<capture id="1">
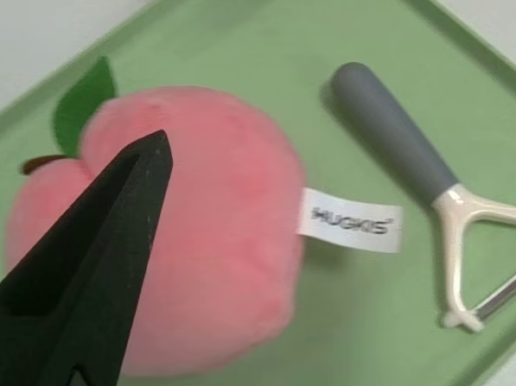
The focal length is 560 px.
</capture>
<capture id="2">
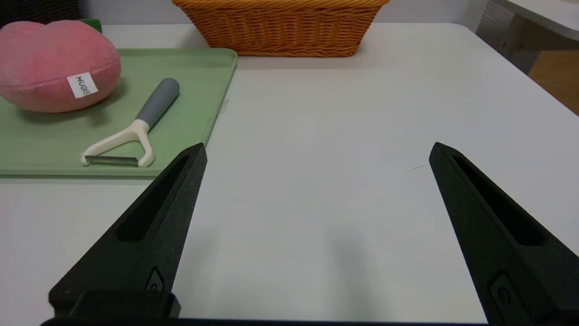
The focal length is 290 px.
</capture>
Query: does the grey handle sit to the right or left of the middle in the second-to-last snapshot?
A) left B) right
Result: B
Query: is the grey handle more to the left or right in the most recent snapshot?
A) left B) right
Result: A
